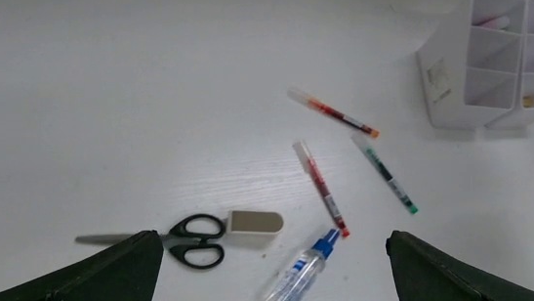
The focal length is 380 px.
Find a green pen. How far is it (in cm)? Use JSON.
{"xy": [359, 140], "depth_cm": 54.4}
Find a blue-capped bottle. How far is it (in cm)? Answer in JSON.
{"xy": [294, 281], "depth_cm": 43.3}
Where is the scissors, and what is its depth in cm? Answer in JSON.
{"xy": [180, 240], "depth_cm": 43.0}
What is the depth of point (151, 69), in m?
0.481
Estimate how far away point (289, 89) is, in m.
0.534
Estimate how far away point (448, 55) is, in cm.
55.5
